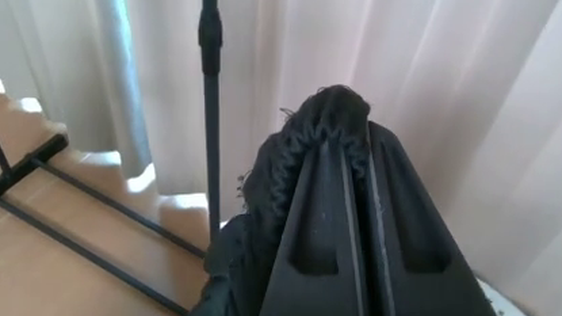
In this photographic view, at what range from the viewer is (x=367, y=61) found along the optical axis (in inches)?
31.41

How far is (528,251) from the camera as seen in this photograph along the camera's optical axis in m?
0.826

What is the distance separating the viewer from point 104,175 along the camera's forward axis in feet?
4.813

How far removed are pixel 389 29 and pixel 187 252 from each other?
2.884ft

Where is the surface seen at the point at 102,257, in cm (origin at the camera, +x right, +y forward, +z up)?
(-49.0, 126.8, -27.3)

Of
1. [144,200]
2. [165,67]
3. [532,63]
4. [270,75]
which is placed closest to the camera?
[532,63]

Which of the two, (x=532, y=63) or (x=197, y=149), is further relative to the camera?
(x=197, y=149)

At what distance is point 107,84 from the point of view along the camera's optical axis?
3.950 feet

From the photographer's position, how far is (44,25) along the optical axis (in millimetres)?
1158

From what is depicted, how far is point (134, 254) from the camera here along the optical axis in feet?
4.213

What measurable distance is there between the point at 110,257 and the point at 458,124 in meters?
0.998

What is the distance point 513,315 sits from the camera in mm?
919

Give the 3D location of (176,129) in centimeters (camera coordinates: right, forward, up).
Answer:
(-27.0, 119.0, 7.4)

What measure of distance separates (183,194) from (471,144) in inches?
35.75

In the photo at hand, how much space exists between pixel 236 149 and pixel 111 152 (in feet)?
1.961

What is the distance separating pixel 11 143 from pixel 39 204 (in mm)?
293

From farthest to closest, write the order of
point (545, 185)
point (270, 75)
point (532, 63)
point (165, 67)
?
point (165, 67) > point (270, 75) > point (545, 185) > point (532, 63)

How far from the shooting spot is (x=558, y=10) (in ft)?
1.769

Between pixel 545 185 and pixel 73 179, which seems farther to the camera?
pixel 73 179

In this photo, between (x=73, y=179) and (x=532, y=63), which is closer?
(x=532, y=63)

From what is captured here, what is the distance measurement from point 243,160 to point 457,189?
558 millimetres

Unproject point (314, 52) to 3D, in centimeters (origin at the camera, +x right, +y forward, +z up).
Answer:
(6.4, 81.5, 19.4)

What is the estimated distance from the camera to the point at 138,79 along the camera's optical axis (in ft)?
3.503
